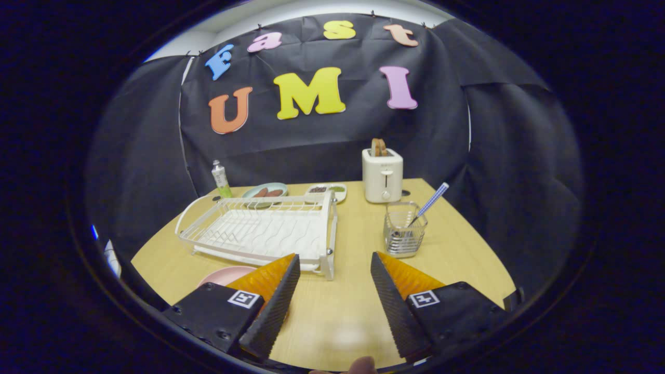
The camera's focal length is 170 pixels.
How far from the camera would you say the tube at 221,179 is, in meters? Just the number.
0.601
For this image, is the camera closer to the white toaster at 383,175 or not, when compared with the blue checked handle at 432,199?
no
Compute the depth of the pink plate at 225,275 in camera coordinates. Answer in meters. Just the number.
0.242
